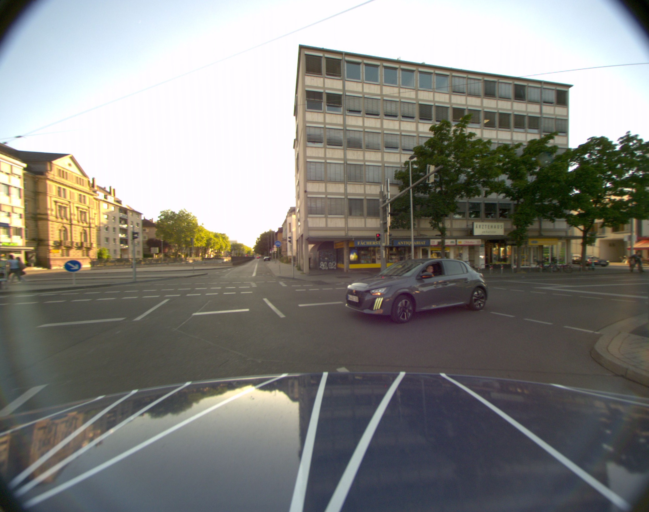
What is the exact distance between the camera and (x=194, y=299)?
9.00 m

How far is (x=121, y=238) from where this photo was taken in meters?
63.4

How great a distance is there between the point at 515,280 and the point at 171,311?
67.3 feet

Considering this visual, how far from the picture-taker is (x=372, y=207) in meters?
21.0

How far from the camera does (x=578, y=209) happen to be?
16.2m

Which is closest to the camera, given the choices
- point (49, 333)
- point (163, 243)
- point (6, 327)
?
point (49, 333)

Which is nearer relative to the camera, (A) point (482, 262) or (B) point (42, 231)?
(A) point (482, 262)

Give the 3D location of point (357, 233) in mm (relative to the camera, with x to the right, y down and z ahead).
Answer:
(2907, -2282, 20620)

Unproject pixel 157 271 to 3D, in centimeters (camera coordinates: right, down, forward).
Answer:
(-1827, 144, 2478)

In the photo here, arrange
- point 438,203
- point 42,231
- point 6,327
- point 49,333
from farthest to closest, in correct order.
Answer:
1. point 42,231
2. point 438,203
3. point 6,327
4. point 49,333

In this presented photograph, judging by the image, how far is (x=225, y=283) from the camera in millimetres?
14360

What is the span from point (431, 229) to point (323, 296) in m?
12.5

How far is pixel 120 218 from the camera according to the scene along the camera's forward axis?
199 feet

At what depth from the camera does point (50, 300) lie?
8905mm

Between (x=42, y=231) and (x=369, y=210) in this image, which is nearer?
(x=369, y=210)

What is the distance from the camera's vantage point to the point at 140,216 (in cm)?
7075

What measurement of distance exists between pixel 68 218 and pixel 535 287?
67.7m

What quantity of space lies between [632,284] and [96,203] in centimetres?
8153

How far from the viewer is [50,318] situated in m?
6.33

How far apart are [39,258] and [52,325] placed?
5218 cm

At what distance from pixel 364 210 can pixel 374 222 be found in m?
1.49

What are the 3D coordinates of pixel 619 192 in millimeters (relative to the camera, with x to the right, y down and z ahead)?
(23163, -5223, 17948)

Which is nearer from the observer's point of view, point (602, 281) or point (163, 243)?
point (602, 281)
